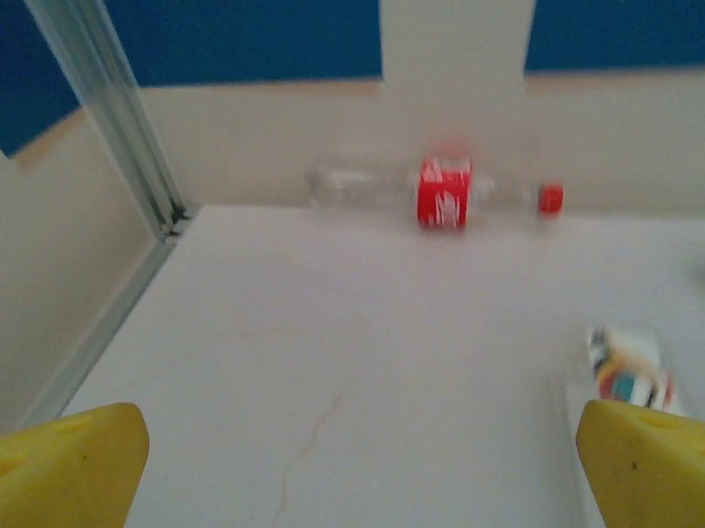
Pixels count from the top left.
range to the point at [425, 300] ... 36.7 cm
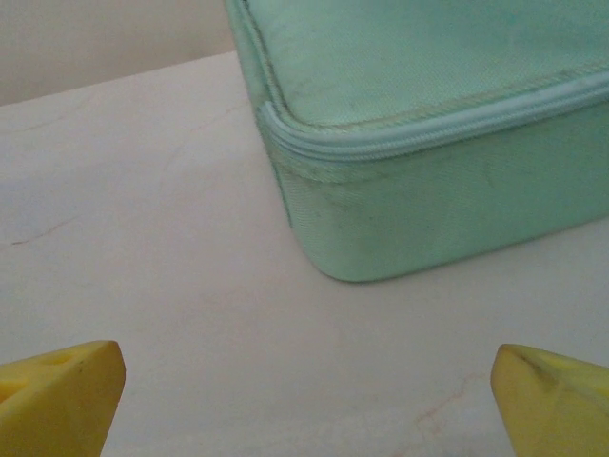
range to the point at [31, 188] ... 30.4 cm
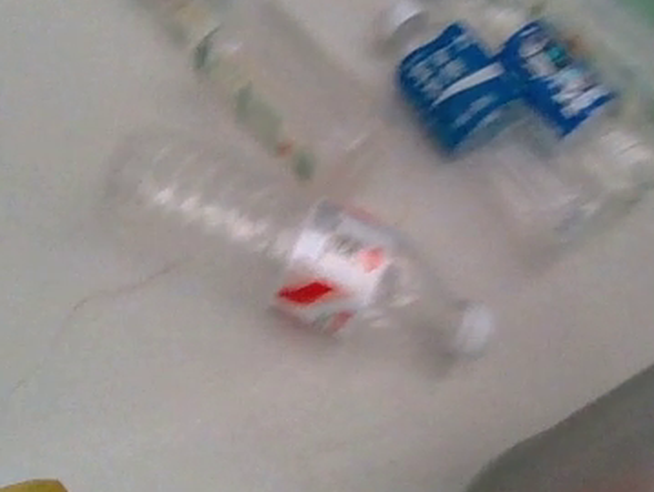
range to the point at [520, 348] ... 44.7 cm
